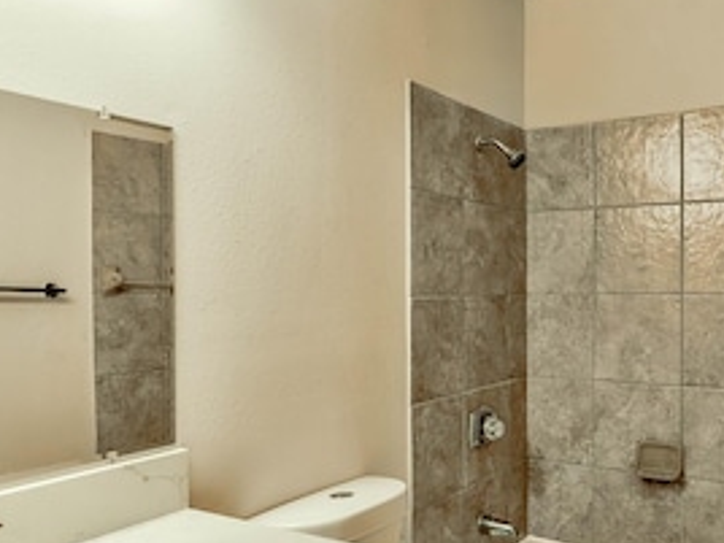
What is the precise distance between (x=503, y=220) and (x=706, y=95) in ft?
2.56

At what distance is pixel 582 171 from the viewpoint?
240 centimetres

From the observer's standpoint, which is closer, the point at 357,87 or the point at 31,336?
the point at 31,336

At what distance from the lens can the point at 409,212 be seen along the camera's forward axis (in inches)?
77.5

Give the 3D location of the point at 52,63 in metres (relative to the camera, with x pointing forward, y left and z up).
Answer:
(1.22, 0.49, 0.34)

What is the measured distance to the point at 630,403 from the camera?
7.46 feet

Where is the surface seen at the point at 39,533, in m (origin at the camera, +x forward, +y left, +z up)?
(1.14, 0.48, -0.40)

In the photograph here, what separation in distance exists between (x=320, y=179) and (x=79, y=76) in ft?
1.97

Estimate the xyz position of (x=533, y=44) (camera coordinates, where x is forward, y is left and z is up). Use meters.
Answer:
(2.54, -0.66, 0.85)

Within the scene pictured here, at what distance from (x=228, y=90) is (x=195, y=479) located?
79 cm

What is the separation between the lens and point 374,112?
6.14 feet

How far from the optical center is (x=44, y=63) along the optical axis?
1210 millimetres

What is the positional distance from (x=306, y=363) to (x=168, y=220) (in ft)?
1.59

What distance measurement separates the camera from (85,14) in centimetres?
126

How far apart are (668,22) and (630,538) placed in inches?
69.6

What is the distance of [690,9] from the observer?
2200 mm

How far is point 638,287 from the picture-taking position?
2265 millimetres

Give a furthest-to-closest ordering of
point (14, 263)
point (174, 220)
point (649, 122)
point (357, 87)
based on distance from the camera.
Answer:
point (649, 122), point (357, 87), point (174, 220), point (14, 263)

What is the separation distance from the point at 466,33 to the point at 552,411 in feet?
4.43

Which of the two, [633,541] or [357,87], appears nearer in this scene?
[357,87]

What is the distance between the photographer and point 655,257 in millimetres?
2231

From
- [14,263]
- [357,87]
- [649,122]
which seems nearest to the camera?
[14,263]

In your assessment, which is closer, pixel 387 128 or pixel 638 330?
pixel 387 128
